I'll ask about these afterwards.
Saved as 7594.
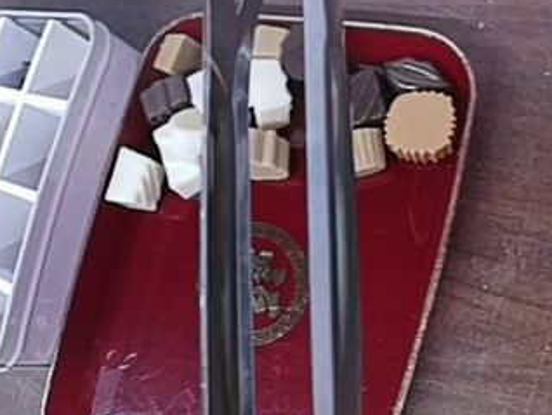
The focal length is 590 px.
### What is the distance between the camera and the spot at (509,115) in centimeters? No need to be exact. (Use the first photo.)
23

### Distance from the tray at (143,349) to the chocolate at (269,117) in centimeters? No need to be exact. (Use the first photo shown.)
13

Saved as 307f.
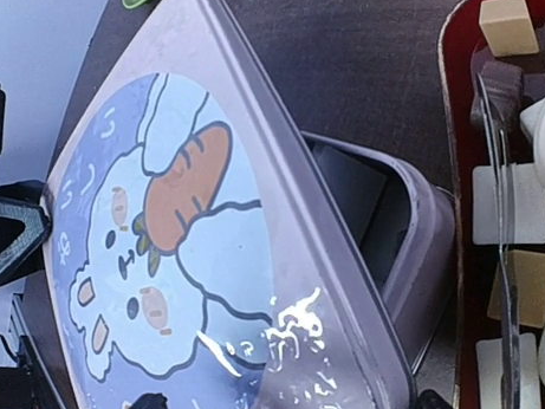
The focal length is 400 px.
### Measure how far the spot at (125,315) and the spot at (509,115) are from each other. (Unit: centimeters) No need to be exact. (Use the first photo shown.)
20

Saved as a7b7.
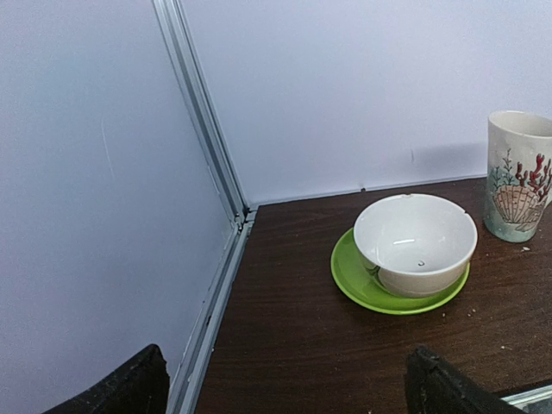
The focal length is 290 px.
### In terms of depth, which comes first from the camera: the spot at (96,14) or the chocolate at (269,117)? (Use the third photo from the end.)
chocolate at (269,117)

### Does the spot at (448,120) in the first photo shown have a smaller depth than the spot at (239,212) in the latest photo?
yes

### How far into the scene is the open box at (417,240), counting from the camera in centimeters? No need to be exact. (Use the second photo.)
11

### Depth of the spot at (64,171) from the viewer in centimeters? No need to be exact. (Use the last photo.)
19

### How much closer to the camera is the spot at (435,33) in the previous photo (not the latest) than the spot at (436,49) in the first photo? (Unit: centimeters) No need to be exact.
7

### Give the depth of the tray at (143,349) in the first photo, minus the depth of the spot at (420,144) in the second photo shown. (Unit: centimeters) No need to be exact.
11

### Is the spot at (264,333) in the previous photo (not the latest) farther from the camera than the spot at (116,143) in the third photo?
no

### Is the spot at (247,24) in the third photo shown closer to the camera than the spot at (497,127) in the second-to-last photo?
no

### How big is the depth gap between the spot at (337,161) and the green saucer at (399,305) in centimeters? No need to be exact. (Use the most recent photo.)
22

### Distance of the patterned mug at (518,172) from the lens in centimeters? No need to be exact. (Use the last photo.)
23

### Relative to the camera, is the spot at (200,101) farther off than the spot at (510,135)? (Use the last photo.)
yes

